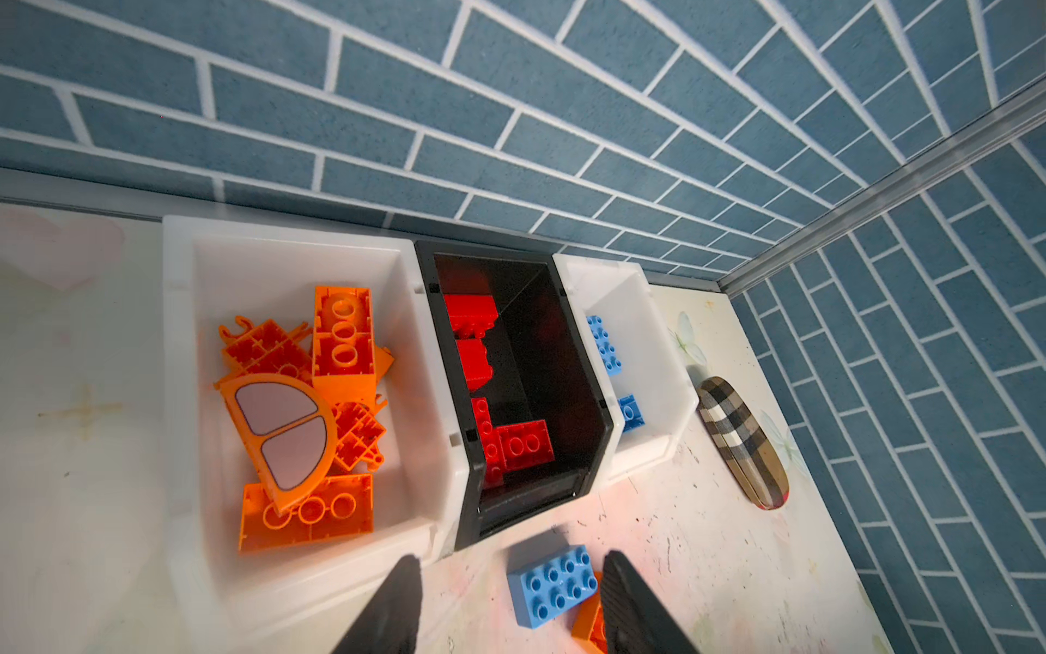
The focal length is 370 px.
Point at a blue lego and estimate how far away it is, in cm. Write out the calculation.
Location: (549, 584)
Opposite edges: (513, 604), (592, 570)
Size in the image = √((592 - 513)² + (604 - 570)²) = 86 px
True size ≈ 6.6 cm
Distance from the camera = focal length × true size / size in the image = 370 × 6.6 / 86 = 28.4 cm
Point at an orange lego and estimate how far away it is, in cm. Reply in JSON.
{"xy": [335, 512], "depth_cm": 20.9}
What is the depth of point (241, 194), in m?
0.281
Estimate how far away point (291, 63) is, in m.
0.213
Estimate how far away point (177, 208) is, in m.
0.263
